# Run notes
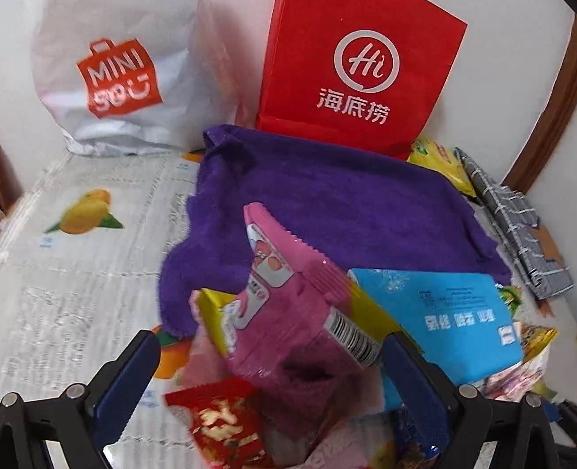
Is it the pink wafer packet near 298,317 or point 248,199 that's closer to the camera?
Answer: pink wafer packet near 298,317
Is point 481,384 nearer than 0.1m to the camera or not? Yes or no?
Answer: No.
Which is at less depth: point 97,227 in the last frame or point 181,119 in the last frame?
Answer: point 97,227 in the last frame
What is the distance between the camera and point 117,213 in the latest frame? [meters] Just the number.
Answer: 0.221
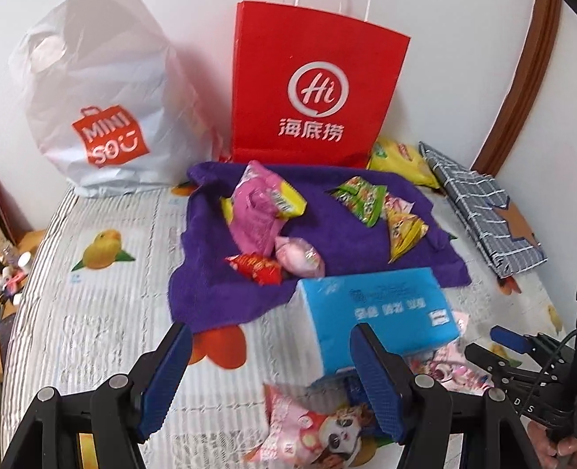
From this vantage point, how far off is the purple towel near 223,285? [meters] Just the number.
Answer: 0.238
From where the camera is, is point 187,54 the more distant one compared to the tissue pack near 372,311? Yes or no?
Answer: Yes.
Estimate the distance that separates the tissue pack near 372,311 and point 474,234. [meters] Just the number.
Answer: 0.338
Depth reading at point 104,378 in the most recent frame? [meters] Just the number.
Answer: 0.182
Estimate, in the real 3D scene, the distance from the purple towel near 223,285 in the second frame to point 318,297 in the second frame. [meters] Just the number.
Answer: 0.086
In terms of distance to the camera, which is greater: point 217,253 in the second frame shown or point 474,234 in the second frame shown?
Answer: point 474,234 in the second frame shown
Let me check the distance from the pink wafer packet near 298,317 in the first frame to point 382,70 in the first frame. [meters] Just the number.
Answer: 0.316
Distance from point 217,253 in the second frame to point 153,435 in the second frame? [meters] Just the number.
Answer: 0.188
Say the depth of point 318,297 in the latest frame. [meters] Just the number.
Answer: 0.221
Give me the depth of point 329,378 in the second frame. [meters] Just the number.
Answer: 0.196
